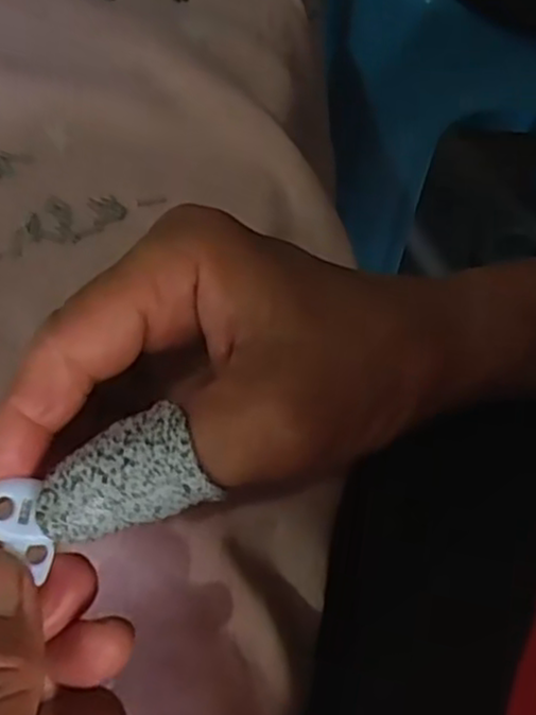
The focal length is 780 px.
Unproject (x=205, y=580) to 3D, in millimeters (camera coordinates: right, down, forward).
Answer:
(-18, 65, 237)

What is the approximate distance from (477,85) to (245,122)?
190 mm

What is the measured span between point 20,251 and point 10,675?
175 mm

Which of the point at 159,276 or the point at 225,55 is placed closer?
the point at 159,276

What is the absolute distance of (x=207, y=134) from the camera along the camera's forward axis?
32.1 centimetres

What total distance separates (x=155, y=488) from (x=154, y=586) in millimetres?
66

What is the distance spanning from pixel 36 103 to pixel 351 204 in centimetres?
22.8

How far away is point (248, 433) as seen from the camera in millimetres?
183

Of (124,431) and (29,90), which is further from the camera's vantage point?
(29,90)

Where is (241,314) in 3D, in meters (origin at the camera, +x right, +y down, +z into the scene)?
(-0.007, -0.011, 0.196)

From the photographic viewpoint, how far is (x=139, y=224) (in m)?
0.311

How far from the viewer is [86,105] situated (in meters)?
0.334

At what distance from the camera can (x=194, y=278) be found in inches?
7.65

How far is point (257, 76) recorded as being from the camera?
0.342 metres

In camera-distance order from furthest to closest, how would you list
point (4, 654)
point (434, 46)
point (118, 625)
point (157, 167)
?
point (434, 46)
point (157, 167)
point (118, 625)
point (4, 654)

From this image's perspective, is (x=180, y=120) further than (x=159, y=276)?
Yes

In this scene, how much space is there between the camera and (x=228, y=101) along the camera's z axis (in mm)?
327

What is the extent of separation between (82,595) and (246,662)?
0.061 meters

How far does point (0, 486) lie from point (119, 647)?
47 millimetres

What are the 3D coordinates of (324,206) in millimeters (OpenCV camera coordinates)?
(24, -64, 324)

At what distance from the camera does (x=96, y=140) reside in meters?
0.325

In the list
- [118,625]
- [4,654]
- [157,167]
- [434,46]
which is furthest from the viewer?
[434,46]

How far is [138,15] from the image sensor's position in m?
0.362
